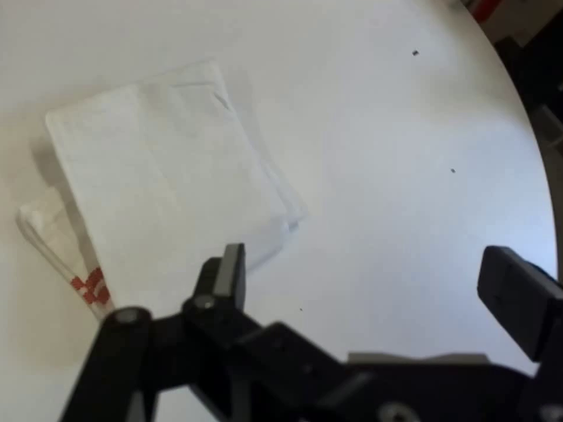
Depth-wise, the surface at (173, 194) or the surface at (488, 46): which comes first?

the surface at (173, 194)

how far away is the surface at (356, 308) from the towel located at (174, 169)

19.3 cm

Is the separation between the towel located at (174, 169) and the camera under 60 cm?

yes

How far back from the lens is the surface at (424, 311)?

36.0 cm

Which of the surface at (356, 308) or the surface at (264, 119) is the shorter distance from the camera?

the surface at (356, 308)

